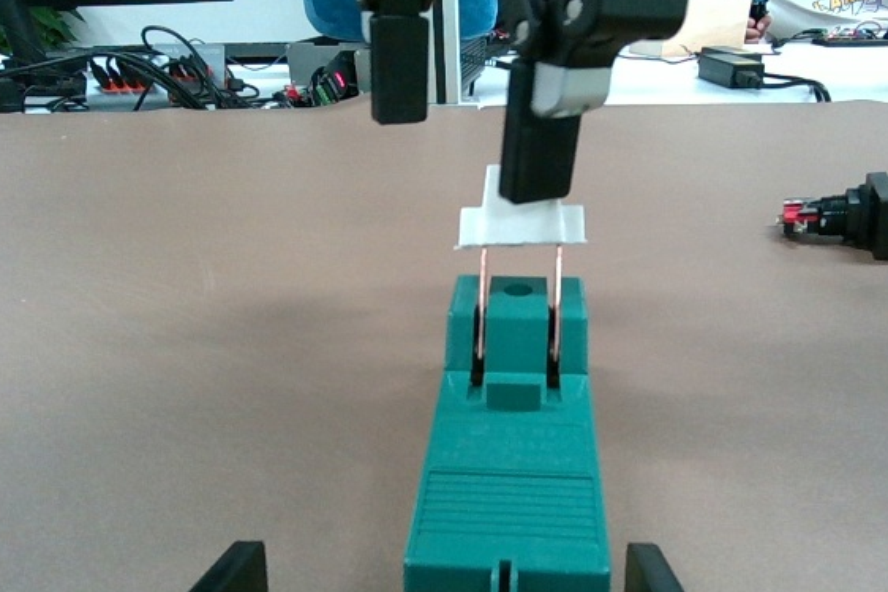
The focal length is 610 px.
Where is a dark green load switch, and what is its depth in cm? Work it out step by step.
Position in the image: (514, 487)
Opposite edges: (424, 462), (599, 465)
Apparent size = √((599 − 424)² + (465 − 462)²) = 175 px
Actual size ≈ 4.1 cm
Distance = focal length × actual size / apparent size = 610 × 4.1 / 175 = 14.3 cm
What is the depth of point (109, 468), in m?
0.190
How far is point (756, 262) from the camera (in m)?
0.316
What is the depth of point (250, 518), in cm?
17.2
